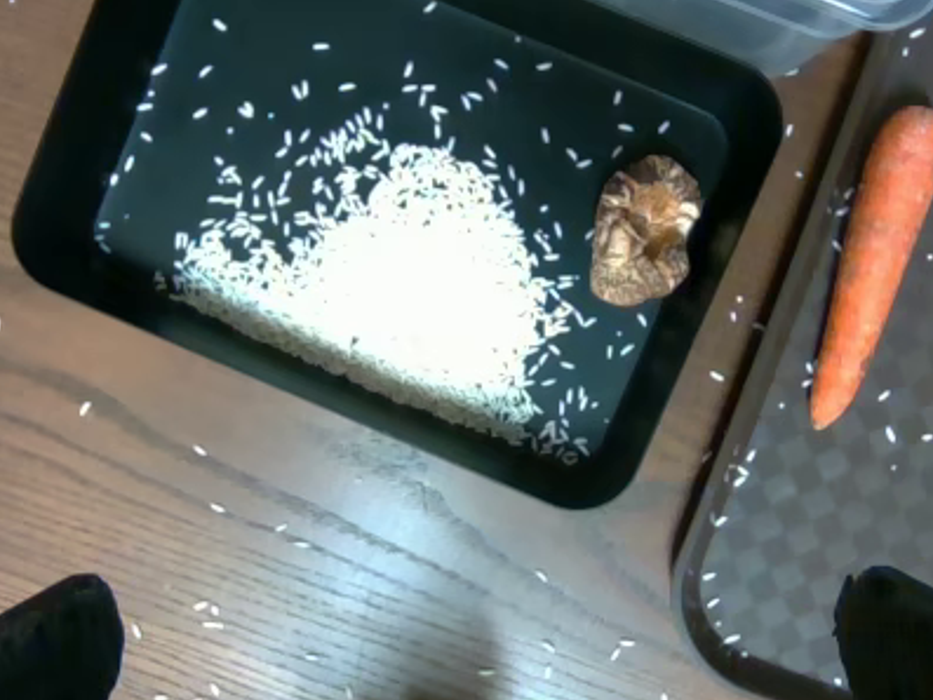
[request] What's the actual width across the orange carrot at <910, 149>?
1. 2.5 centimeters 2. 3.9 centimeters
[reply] 1
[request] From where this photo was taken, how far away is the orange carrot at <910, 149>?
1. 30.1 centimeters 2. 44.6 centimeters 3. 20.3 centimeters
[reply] 1
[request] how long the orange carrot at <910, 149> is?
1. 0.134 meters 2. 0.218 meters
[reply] 1
